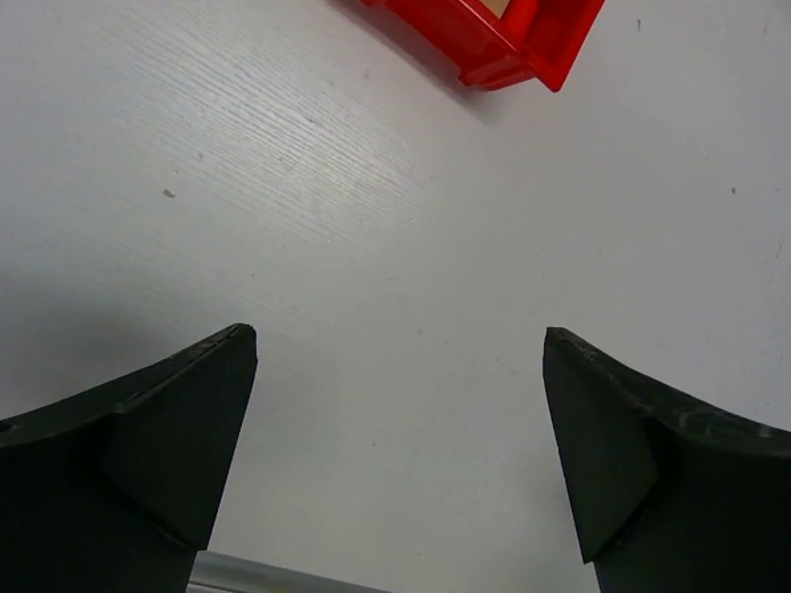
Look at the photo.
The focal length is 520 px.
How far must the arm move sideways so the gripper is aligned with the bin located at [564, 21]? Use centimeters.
About 10.4 cm to the right.
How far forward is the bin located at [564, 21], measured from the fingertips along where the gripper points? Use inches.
Around 10.9 in to go.
